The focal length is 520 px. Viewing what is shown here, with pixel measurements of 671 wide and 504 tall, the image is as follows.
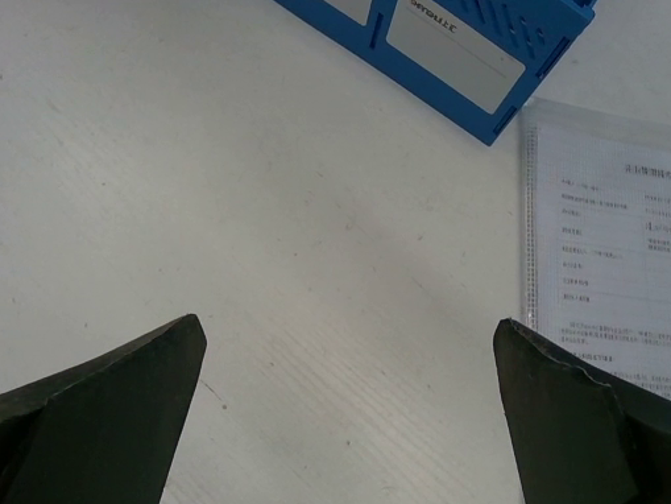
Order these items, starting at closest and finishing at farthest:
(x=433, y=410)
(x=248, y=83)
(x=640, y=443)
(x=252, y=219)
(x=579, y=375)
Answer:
1. (x=640, y=443)
2. (x=579, y=375)
3. (x=433, y=410)
4. (x=252, y=219)
5. (x=248, y=83)

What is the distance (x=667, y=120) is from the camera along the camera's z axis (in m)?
0.391

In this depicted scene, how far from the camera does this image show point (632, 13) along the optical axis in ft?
1.389

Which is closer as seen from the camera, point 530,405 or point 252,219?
point 530,405

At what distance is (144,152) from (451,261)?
207 millimetres

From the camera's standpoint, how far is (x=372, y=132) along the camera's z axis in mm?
357

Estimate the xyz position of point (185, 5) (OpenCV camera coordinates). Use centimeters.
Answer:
(-10.4, -17.1, 37.2)

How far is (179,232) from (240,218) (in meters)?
0.037

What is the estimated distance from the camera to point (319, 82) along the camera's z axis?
36.5 cm

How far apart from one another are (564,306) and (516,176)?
97 mm

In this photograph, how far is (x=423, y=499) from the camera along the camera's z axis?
0.931 feet

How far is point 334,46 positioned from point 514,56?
0.449 feet

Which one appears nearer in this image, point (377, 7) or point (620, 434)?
point (620, 434)

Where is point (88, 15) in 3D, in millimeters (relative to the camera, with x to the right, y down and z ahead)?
(-164, -158, 361)

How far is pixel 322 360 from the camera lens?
304 millimetres

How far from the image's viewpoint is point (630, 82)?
400 millimetres

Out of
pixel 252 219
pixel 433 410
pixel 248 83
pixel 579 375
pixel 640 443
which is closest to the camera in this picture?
pixel 640 443

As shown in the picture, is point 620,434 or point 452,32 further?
point 452,32

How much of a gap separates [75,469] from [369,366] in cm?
22.8

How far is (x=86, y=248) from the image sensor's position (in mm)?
310

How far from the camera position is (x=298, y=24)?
37.9 centimetres

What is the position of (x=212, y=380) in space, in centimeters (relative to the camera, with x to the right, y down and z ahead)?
(-6.9, 7.3, 29.4)

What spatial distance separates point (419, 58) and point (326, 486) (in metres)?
0.270
